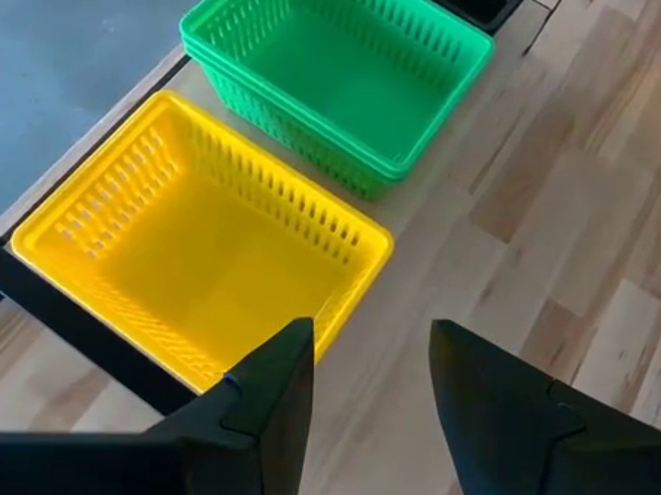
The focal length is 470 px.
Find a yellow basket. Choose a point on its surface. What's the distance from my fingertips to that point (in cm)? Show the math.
Where the fingertips would meet: pixel (381, 342), depth ≈ 11.0 cm
Yellow basket: pixel (199, 246), depth ≈ 28.9 cm
Forward = object depth - fingertip depth = 28.9 - 11.0 = 17.9 cm
Right of the fingertips ≈ -9.5 cm
Down from the fingertips ≈ -2.8 cm
Total distance = √(forward² + right² + down²) = √(17.9² + (-9.5)² + (-2.8)²) = 20.5 cm
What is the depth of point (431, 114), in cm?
33.9
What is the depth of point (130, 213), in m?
0.279
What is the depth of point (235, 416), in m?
0.062
